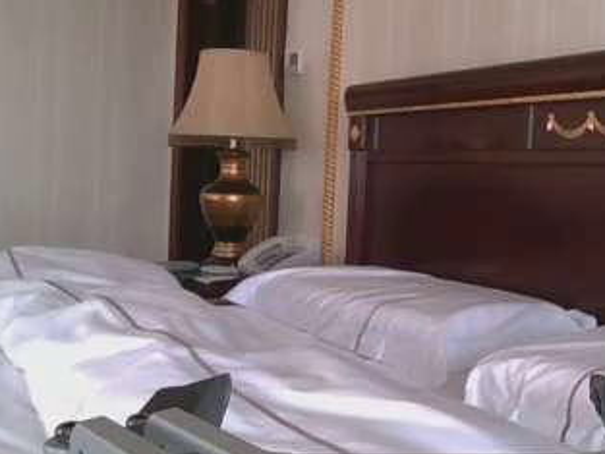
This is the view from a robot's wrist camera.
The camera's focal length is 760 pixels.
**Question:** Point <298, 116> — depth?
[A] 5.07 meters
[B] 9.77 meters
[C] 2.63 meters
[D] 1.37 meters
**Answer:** C

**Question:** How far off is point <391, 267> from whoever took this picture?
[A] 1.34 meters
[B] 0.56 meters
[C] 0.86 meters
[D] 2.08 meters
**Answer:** D

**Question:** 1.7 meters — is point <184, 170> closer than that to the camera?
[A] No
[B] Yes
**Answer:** A

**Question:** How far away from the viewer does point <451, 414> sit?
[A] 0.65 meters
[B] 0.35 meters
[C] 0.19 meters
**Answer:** A

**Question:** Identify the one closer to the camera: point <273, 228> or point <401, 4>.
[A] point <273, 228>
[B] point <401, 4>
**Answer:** B

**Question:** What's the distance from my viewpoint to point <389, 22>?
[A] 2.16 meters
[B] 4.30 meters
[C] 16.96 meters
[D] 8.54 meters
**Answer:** A

